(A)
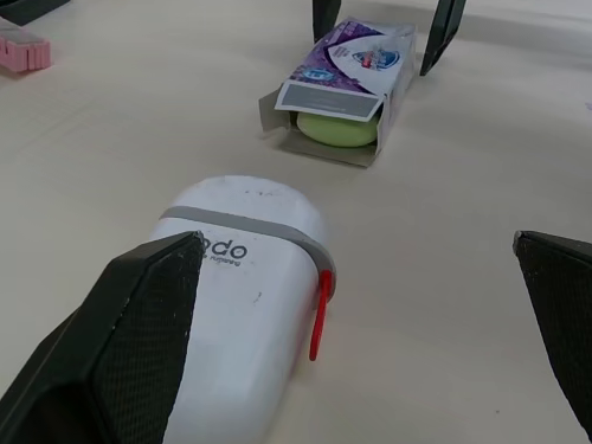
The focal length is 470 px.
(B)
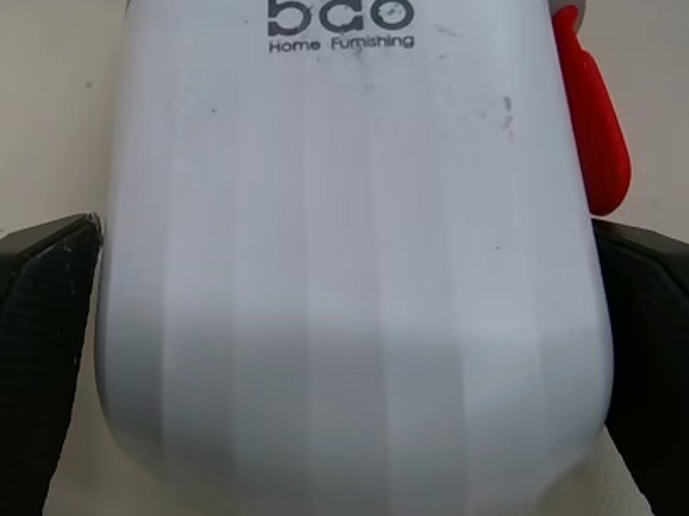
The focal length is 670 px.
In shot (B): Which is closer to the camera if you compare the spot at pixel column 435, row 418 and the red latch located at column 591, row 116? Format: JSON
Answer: {"value": "spot at pixel column 435, row 418"}
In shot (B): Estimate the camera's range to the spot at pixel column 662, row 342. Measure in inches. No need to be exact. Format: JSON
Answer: {"value_in": 3}
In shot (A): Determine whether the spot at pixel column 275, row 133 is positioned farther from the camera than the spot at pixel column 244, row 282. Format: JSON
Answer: {"value": true}
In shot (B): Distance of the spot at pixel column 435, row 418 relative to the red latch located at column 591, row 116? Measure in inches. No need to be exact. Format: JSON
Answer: {"value_in": 2}
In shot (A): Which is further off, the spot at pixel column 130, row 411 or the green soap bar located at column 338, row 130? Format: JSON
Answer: {"value": "green soap bar located at column 338, row 130"}
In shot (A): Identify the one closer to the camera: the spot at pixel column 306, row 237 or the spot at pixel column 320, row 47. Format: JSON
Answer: {"value": "spot at pixel column 306, row 237"}
